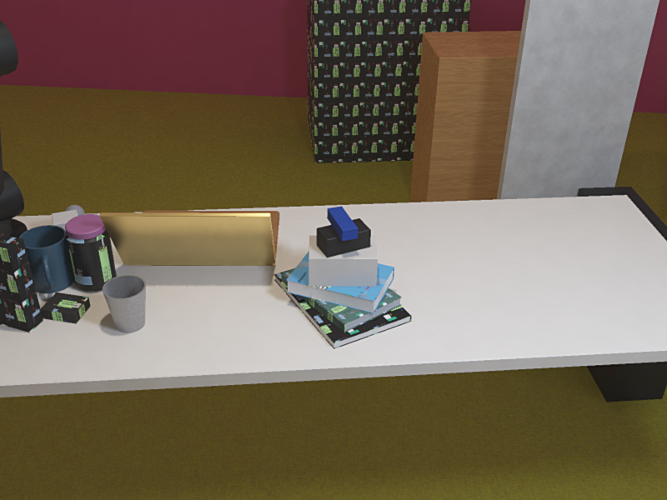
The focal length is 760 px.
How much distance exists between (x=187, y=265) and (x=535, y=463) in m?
1.223

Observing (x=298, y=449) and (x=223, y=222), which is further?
(x=298, y=449)

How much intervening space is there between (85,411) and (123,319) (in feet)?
3.636

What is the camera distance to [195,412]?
92.18 inches

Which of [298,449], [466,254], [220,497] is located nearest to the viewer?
[466,254]

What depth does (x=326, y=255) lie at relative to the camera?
138.2cm

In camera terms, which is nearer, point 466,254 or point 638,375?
point 466,254

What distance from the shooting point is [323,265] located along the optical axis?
139.1 cm

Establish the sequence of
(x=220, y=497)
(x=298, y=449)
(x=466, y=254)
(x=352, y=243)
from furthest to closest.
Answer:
(x=298, y=449) → (x=220, y=497) → (x=466, y=254) → (x=352, y=243)

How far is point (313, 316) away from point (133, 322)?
32.9cm

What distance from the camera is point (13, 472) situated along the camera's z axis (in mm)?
2136

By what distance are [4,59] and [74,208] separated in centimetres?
42.5

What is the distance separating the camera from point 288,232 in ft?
5.571

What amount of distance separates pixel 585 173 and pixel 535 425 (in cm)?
85.0

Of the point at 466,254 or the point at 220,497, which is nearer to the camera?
the point at 466,254

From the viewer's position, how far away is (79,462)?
7.108 ft

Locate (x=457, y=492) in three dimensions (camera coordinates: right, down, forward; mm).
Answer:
(342, 671, 2094)

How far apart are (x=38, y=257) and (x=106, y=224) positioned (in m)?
0.148

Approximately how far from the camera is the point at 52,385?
4.210ft

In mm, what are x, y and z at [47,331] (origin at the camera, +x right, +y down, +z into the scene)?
(-525, 149, 1393)

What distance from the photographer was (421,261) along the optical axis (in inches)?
63.19

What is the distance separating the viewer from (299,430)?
2.282m

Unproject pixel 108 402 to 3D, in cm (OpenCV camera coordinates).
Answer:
(-70.3, 47.6, 237.3)
